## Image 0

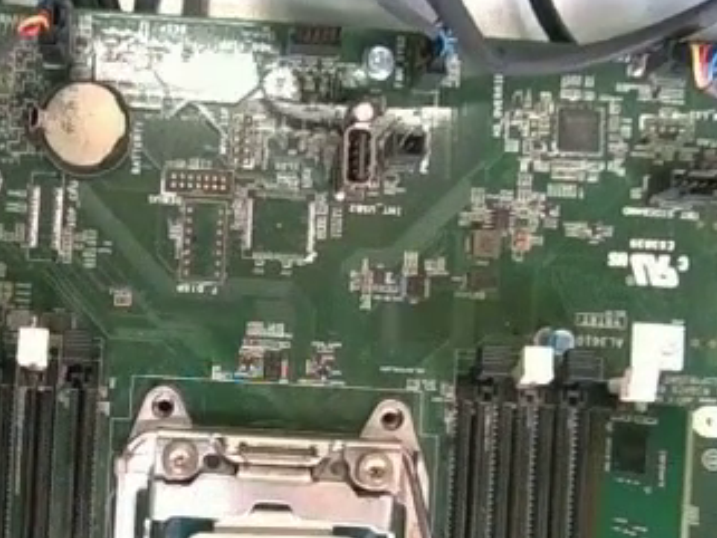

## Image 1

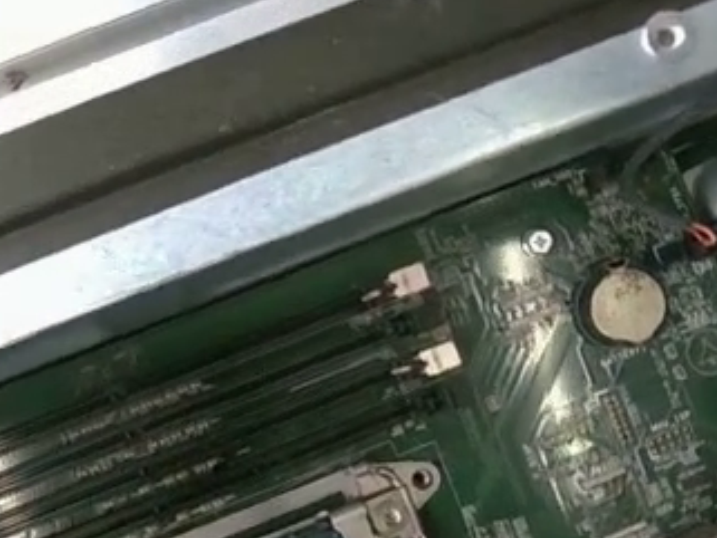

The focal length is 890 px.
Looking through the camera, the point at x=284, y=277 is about twenty-three centimetres away.
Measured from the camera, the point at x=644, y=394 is twenty-five centimetres away.
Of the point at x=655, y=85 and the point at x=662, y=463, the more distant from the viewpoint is the point at x=662, y=463.
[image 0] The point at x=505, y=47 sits twenty-three centimetres from the camera.
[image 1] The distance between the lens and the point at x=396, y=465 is twenty-three centimetres.
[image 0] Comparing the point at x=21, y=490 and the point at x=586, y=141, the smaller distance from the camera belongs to the point at x=21, y=490.
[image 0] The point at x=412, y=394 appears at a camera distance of twenty-two centimetres.
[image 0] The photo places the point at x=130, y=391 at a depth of twenty-one centimetres.
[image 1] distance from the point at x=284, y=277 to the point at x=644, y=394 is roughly ten centimetres
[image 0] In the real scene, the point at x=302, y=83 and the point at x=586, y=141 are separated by seven centimetres, point to point.
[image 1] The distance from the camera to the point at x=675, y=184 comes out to twenty-five centimetres.
